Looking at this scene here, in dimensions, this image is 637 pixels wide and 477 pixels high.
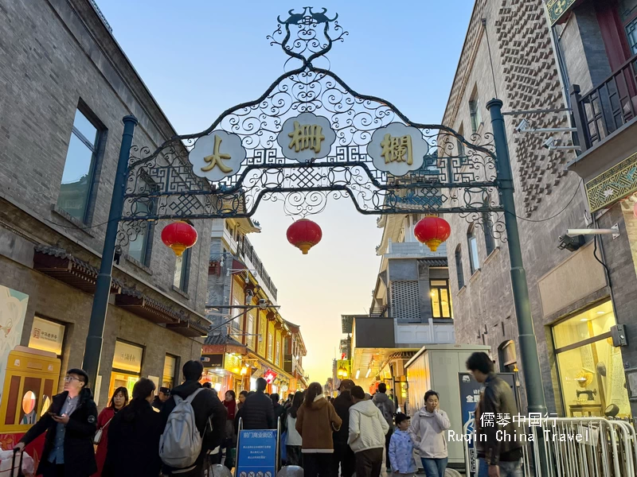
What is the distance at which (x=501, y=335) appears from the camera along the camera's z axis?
1254 cm

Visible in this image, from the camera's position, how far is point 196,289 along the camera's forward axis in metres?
17.4

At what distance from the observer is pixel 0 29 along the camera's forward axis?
7766 millimetres

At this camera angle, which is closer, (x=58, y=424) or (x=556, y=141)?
(x=58, y=424)

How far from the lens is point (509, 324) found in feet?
38.9

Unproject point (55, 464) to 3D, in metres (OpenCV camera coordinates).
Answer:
(-2.64, 2.28, 4.64)

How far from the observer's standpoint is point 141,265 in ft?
41.6

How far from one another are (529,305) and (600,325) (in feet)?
6.71

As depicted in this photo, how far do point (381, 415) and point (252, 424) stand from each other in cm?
284

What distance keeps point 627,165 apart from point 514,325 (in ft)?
19.0

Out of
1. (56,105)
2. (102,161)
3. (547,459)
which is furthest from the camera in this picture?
(102,161)

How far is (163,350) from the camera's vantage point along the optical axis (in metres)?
14.4

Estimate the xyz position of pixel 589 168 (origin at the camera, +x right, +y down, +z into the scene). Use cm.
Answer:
(432, -111, 735)

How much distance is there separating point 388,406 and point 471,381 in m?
1.79

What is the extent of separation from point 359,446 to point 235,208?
174 inches

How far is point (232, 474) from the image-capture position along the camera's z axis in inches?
407

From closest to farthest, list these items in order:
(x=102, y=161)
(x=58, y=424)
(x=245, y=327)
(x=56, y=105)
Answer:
(x=58, y=424)
(x=56, y=105)
(x=102, y=161)
(x=245, y=327)

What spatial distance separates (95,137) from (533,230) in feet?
34.6

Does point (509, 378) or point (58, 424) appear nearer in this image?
point (58, 424)

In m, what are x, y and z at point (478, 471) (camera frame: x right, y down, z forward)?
(2.09, 3.04, 6.01)

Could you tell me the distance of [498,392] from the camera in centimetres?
469

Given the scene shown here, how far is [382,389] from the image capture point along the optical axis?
10109mm
